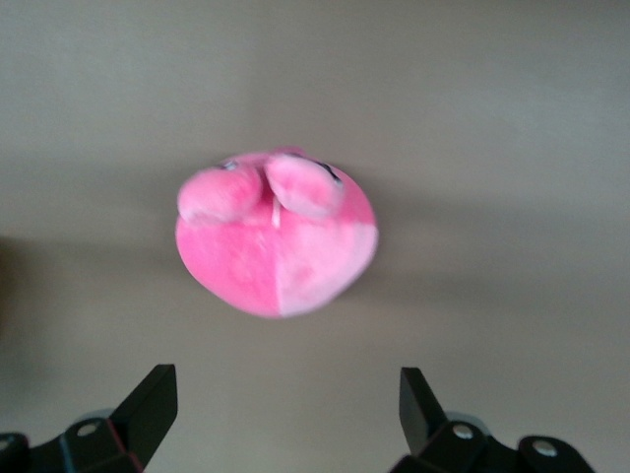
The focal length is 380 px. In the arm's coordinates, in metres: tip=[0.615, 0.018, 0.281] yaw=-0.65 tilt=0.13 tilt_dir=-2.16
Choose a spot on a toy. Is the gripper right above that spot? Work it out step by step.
Toy: at (277, 242)
Going straight down, the gripper lands at: (300, 266)
Gap right in the image ≈ -0.018 m
Gap up in the image ≈ 0.022 m
Image right, in the arm's axes = (cos(yaw), sin(yaw)) = (cos(-0.65), sin(-0.65)) = (0.796, -0.605)
Image up, in the arm's axes = (-sin(yaw), cos(yaw)) = (0.605, 0.796)
Move = gap right * image right + gap up * image up = -0.018 * (0.796, -0.605) + 0.022 * (0.605, 0.796) = (-0.001, 0.028) m
Goal = tip + move = (0.615, 0.018) + (-0.001, 0.028) = (0.614, 0.046) m
Distance to move = sqrt((-0.001)^2 + 0.028^2) = 0.028 m
Lined up (within 0.02 m)? 0.028 >= 0.02, so no
